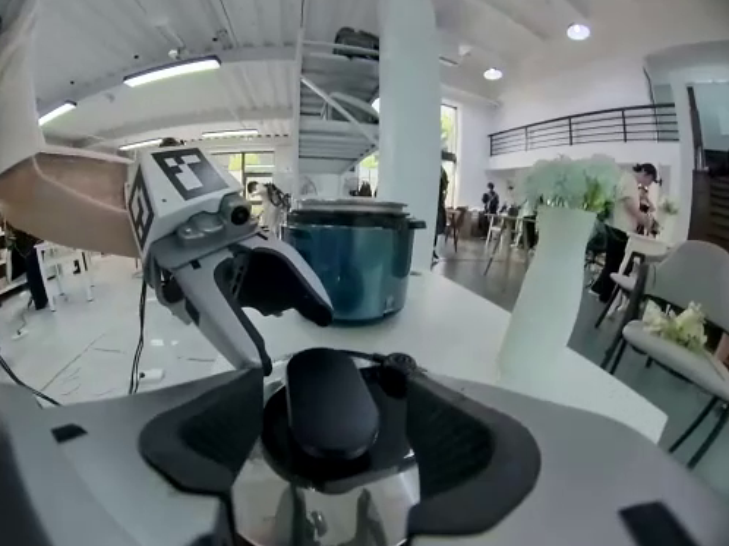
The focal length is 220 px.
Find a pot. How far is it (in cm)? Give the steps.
Pixel: (354, 258)
Opposite edges: (340, 323), (359, 198)
Span in the image = sqrt((359 - 340)^2 + (323 - 198)^2) = 126 px
Actual span ≈ 19.8 cm
Depth = focal length * actual span / span in the image = 220 * 19.8 / 126 = 34.6 cm
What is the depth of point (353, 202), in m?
0.323
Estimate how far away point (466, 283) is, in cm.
218.9
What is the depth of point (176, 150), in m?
0.154
